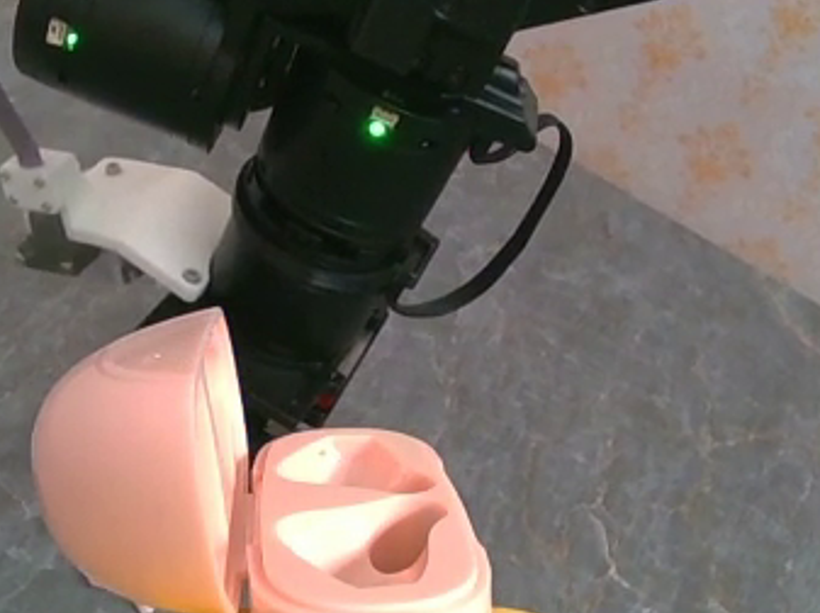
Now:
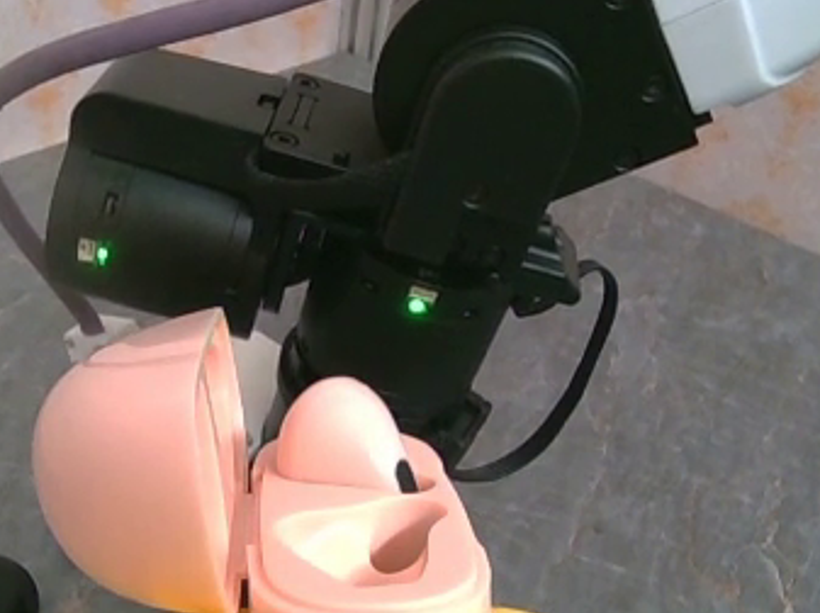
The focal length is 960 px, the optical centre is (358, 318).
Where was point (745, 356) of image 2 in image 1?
[587, 311]
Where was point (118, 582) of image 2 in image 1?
on the gripper
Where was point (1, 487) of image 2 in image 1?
out of view
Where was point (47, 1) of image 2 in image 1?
out of view
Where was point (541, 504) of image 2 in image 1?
hidden
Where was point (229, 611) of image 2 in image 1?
on the gripper
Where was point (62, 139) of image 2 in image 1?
out of view
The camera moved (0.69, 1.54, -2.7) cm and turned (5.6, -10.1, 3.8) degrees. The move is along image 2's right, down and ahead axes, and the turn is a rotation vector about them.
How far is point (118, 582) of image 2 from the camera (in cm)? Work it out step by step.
In image 1: it moves with the camera, so can't triangulate
Estimated depth ≈ 7.5 cm
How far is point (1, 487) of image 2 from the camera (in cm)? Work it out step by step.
In image 1: out of view, so can't triangulate
Estimated depth ≈ 43.2 cm
